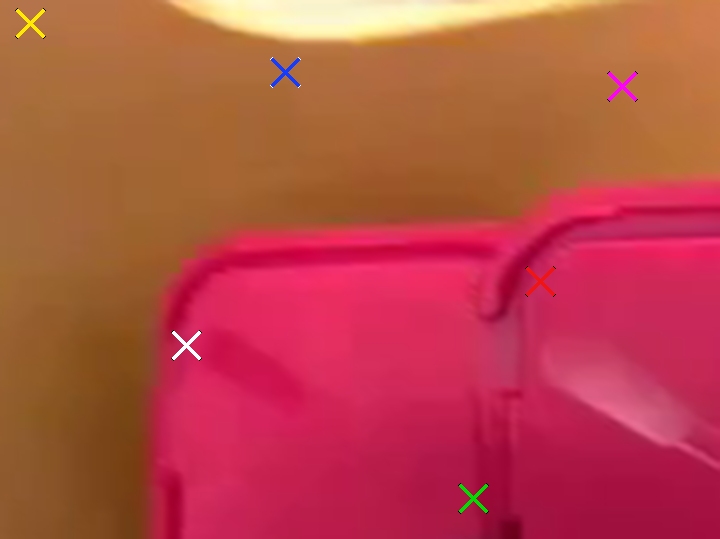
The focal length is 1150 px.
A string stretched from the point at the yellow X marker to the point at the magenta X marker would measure 6.4 cm.
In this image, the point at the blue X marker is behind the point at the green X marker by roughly 2.4 cm.
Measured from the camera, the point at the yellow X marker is 12.3 cm away.
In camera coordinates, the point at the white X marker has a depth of 12.6 cm.
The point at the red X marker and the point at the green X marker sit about 3.0 cm from each other.
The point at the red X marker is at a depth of 9.0 cm.
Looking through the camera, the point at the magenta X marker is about 14.0 cm away.
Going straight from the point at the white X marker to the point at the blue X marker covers 3.2 cm.
